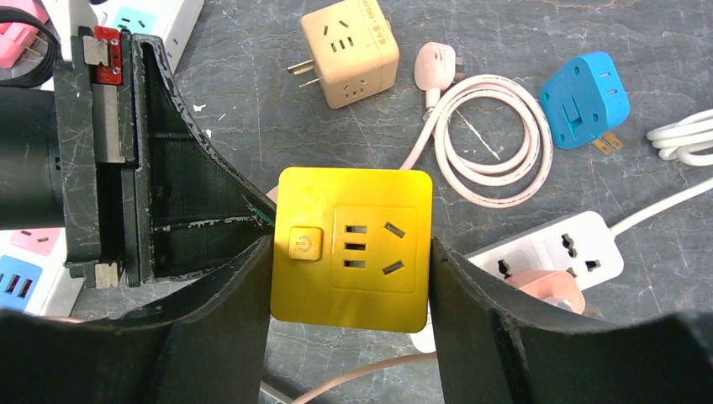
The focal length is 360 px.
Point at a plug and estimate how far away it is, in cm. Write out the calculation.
Location: (352, 46)
Endpoints: (291, 73), (392, 35)
Size in pixels = √((392 − 291)² + (73 − 35)²) = 108 px
Actual size ≈ 7.9 cm
Depth = focal length × actual size ÷ size in pixels = 360 × 7.9 ÷ 108 = 26.3 cm
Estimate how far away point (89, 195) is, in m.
0.127
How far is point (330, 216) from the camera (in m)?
0.138
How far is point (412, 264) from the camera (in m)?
0.131
